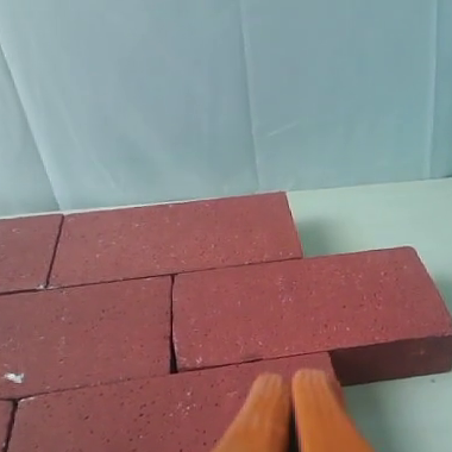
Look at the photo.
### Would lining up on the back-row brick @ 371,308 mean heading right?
Yes.

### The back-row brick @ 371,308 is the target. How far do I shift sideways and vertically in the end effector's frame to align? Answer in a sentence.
Shift 69 millimeters to the right and 142 millimeters down.

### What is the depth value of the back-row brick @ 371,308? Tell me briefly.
Roughly 505 millimeters from the viewpoint.

